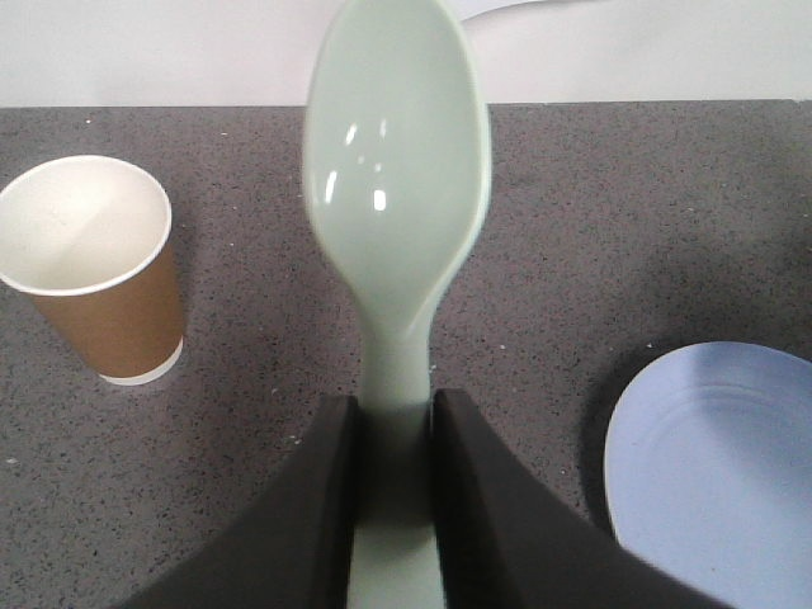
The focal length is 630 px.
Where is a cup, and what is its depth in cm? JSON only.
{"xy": [95, 267], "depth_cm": 37.5}
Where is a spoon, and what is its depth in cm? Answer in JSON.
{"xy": [396, 166], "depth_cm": 13.3}
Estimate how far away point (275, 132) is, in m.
0.551
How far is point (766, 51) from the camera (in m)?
0.578
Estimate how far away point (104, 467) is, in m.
0.374
